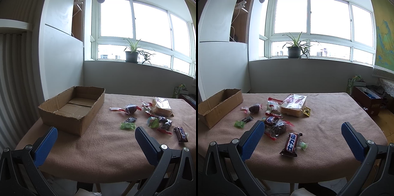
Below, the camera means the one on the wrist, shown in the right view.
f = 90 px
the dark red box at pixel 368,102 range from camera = 59.2 cm
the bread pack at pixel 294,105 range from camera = 33.7 cm
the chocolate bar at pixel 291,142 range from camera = 20.6 cm
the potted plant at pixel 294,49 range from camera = 80.7 cm
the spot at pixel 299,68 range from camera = 87.7 cm
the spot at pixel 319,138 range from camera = 23.4 cm
